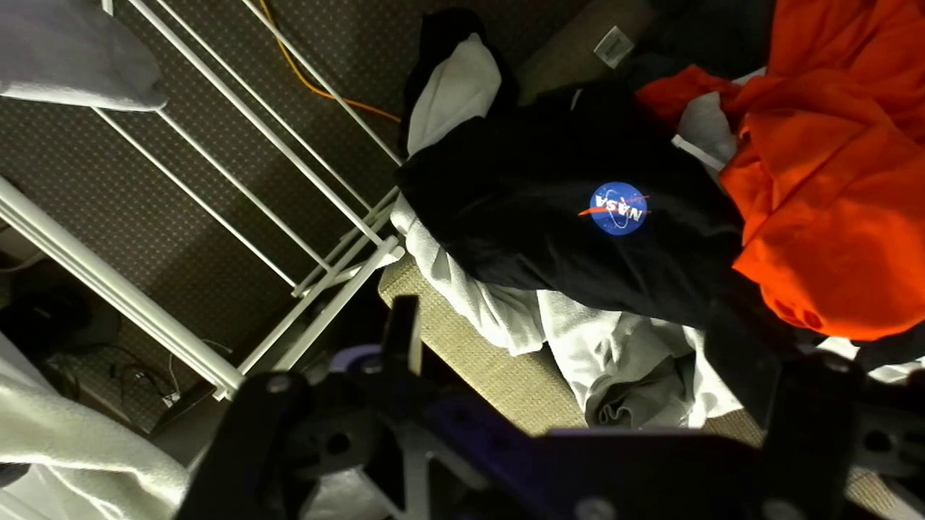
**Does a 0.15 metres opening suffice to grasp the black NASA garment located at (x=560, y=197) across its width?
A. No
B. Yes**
A. No

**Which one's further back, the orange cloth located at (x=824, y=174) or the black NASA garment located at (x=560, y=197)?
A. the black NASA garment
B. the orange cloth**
A. the black NASA garment

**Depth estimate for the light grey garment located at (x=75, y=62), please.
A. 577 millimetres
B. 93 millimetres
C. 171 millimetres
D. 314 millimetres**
A. 577 millimetres

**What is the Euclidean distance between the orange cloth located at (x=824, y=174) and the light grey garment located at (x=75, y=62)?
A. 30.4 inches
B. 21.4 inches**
A. 30.4 inches

